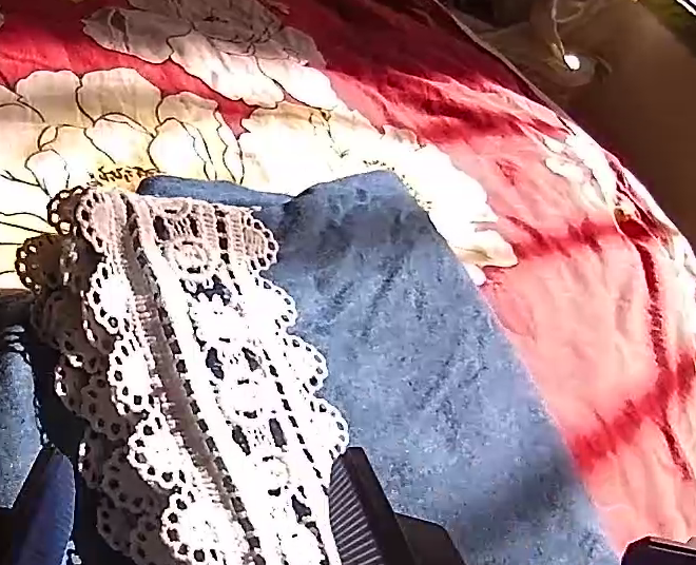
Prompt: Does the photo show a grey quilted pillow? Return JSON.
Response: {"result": false}

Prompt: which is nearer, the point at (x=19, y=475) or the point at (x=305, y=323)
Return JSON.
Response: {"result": "point at (x=19, y=475)"}

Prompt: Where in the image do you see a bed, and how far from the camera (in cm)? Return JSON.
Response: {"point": [672, 312], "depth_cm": 39}

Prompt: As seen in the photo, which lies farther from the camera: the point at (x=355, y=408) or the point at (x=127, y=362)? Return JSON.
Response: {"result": "point at (x=355, y=408)"}

